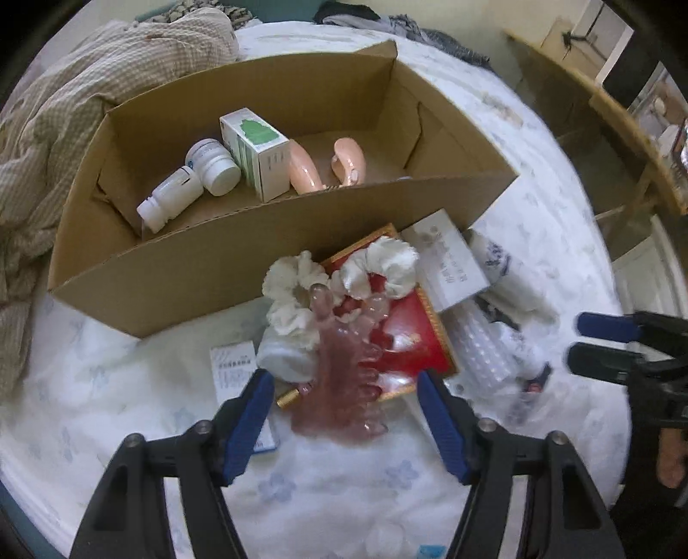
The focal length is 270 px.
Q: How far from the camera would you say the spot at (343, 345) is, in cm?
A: 12.5 cm
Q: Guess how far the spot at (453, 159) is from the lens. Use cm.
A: 18.5 cm
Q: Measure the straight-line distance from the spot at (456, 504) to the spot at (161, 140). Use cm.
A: 39.5 cm
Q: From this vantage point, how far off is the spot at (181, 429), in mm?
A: 134 mm
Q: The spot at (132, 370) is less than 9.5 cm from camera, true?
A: no
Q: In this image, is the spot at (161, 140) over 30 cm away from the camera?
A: no
